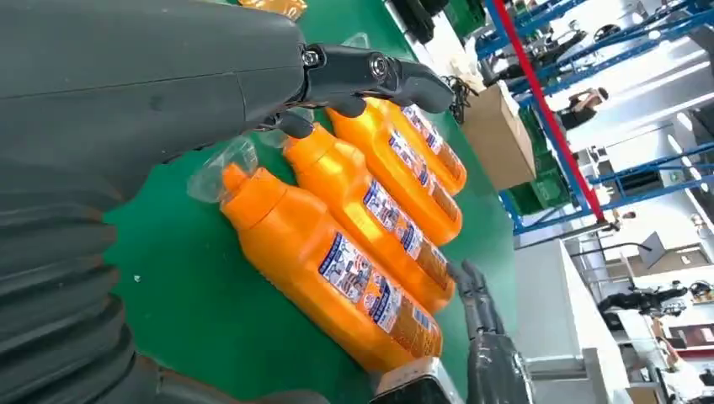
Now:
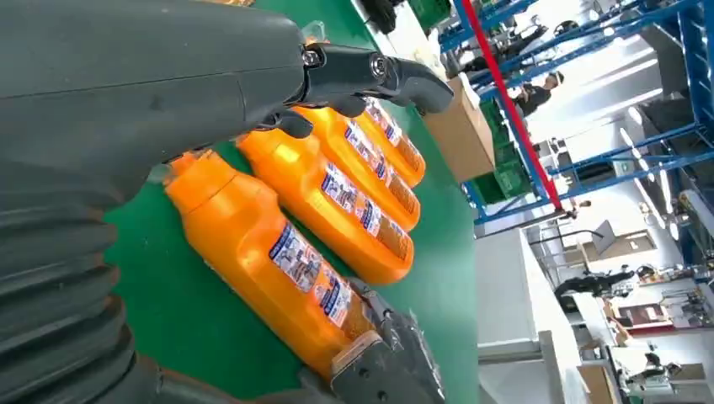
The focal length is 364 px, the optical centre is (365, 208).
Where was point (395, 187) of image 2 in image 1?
[437, 195]
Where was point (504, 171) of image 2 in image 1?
[542, 180]
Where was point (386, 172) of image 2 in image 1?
[429, 180]
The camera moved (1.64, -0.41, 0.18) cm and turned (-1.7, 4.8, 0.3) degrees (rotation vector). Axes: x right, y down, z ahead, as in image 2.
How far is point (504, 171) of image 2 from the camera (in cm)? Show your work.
In image 1: (542, 180)
Lens distortion: small
With the camera's turn undone = (542, 180) rotated by (1.7, -4.8, -0.3) degrees = (506, 169)
Parallax in x = 506 - 504 = 2 px, too small to triangulate
Depth ≈ 232.8 cm
